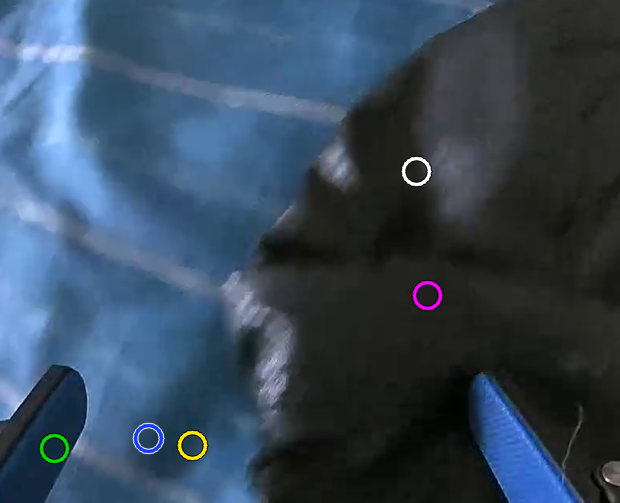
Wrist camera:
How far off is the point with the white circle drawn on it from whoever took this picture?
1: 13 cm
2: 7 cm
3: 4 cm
1
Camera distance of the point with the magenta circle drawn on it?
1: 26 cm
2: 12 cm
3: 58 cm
2
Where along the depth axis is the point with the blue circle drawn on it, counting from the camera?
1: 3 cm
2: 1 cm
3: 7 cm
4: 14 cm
4
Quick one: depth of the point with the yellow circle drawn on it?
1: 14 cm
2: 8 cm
1
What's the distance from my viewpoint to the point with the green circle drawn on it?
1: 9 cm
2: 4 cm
1
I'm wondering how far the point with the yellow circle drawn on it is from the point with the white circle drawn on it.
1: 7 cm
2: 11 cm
2
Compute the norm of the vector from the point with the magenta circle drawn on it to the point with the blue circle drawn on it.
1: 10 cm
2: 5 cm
1
